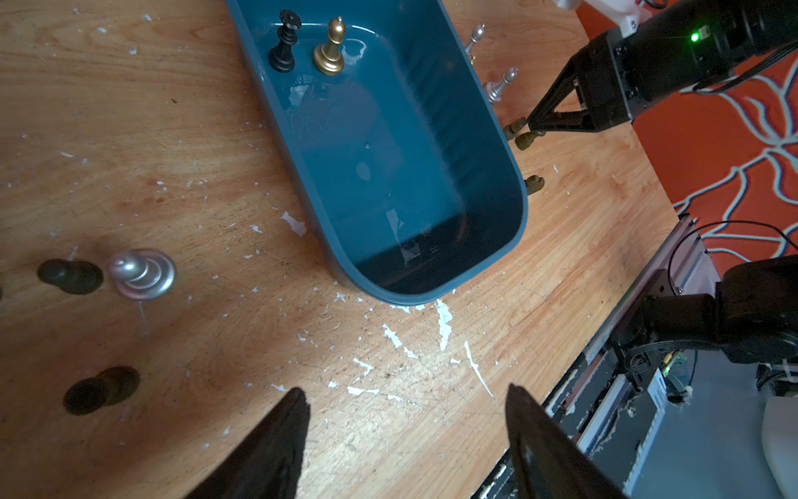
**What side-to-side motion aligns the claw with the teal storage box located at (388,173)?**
Close to 1.3cm left.

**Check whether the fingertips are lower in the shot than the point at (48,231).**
Yes.

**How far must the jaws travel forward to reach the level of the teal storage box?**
I'd say 17.9cm.

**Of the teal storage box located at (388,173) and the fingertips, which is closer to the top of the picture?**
The teal storage box located at (388,173) is closer to the top edge than the fingertips.

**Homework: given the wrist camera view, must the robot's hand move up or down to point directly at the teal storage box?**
Up from the camera's view.

